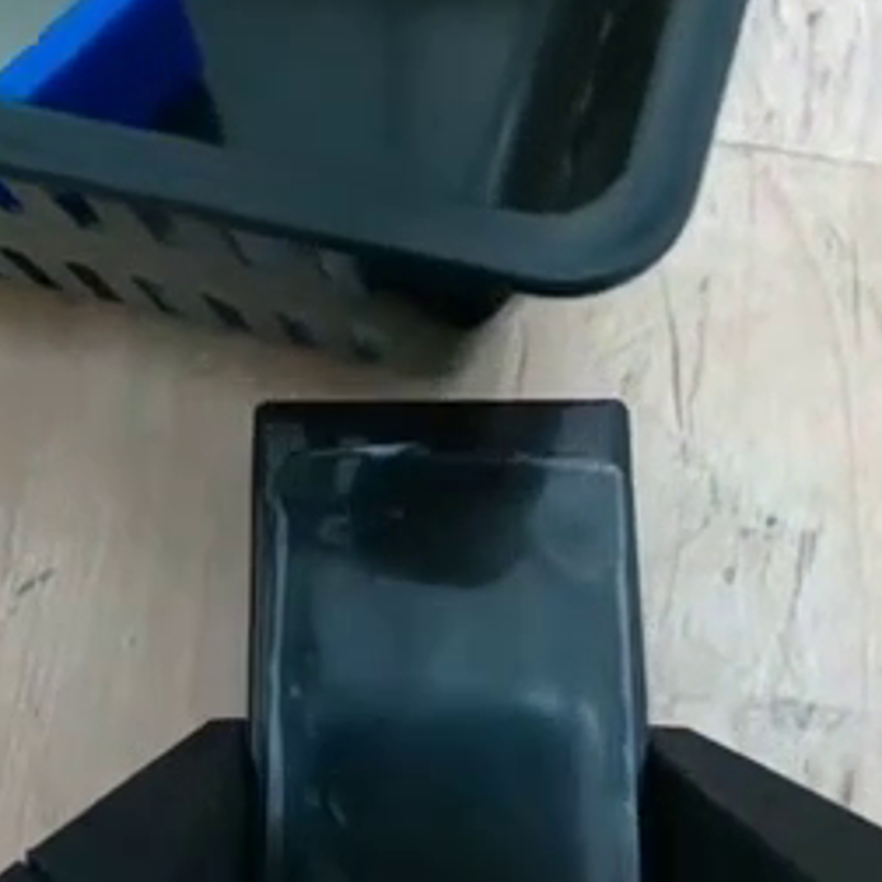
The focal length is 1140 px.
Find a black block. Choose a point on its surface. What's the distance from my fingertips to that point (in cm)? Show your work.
Where the fingertips would meet: pixel (432, 763), depth: about 10.9 cm
Black block: pixel (449, 757), depth: about 8.9 cm
Forward = object depth - fingertip depth = 8.9 - 10.9 = -2.0 cm
Right of the fingertips: about -0.1 cm
Down from the fingertips: about -0.4 cm
Total distance = sqrt(forward^2 + right^2 + down^2) = sqrt((-2.0)^2 + (-0.1)^2 + (-0.4)^2) = 2.0 cm
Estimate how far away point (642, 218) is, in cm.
8.6
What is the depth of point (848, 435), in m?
0.124
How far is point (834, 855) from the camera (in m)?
0.075
